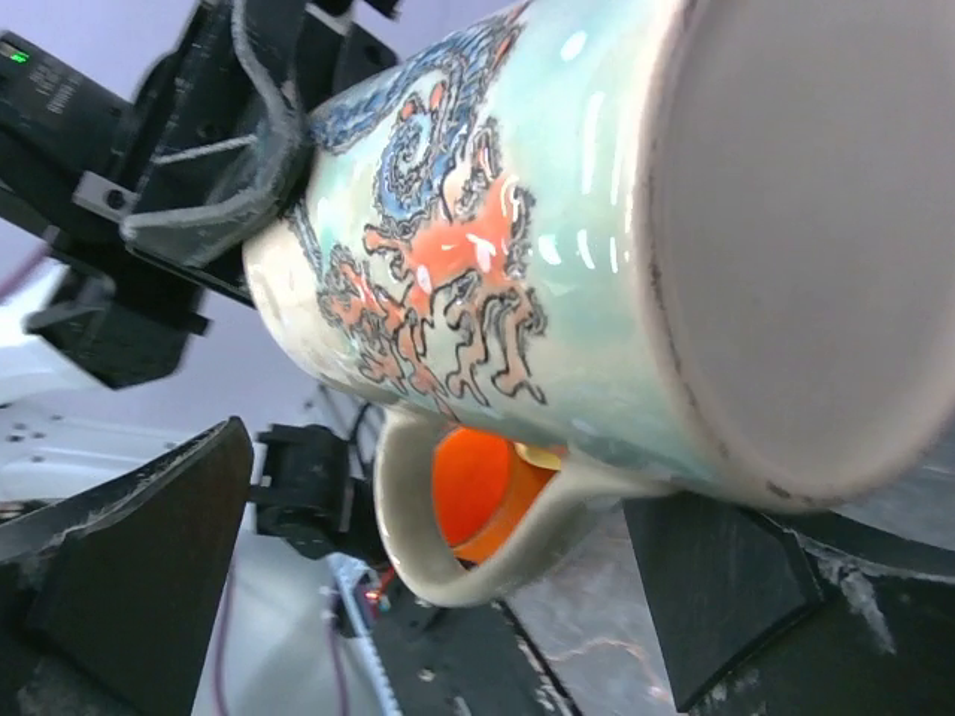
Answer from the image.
Seen from the wrist camera, the light blue cup is offset from the fingertips by 2.1 cm right.
From where the picture was taken, the light blue cup is about 6.1 cm away.
